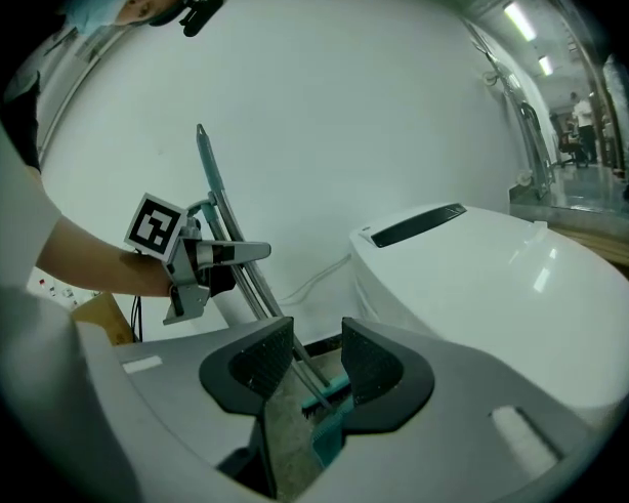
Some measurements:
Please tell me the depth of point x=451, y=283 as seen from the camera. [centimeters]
About 16.5 centimeters

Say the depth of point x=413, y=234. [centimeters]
About 29.2 centimeters

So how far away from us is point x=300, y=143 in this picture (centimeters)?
About 43.0 centimeters

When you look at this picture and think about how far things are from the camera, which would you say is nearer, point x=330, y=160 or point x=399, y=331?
Point x=399, y=331

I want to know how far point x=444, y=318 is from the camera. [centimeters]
About 13.4 centimeters

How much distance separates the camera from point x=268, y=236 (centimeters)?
About 49.5 centimeters

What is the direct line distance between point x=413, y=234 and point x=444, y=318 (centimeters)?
About 20.4 centimeters

